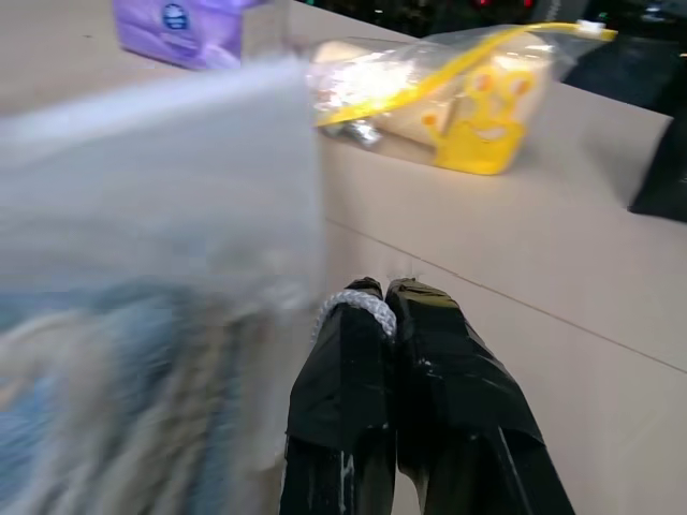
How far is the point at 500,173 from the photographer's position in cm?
31.9

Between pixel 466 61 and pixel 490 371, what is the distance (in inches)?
9.97

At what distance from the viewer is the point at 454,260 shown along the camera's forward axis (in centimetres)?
24.0

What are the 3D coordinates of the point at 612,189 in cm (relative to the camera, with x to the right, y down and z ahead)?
(21.6, -5.5, 32.8)

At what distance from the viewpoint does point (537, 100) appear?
0.890 ft

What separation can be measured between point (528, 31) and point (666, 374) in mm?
199

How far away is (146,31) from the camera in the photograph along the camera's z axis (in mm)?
340

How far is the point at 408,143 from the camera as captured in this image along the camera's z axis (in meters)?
0.310

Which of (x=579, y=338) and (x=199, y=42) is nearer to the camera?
(x=579, y=338)

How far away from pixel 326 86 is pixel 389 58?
0.153 ft

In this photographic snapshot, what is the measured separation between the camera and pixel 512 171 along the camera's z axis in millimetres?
327

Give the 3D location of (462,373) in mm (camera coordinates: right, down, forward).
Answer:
(18, 17, 62)

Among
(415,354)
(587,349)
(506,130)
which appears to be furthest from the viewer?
(506,130)

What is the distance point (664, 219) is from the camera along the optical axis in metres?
0.308

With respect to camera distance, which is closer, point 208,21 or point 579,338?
point 579,338

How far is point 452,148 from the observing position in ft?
0.978

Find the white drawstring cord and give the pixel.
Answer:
[380,311]

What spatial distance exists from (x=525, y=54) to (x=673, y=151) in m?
0.133
